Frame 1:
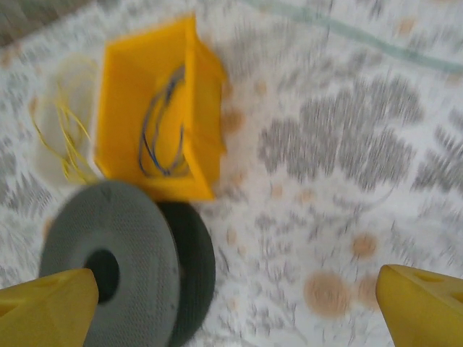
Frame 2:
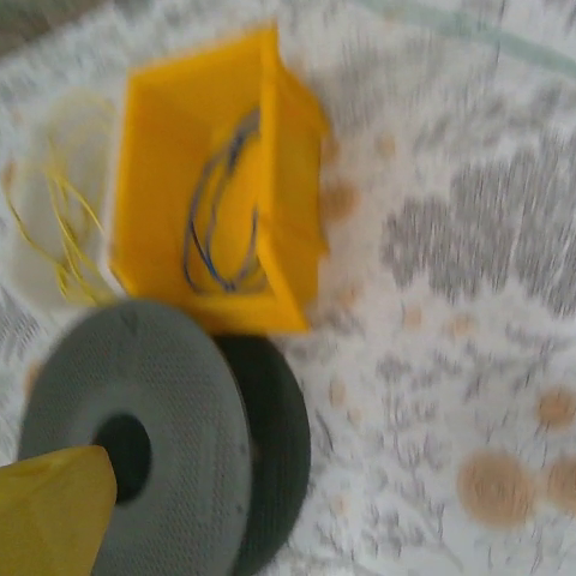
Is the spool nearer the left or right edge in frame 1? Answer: Left.
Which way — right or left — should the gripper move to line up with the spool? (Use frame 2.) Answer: Left.
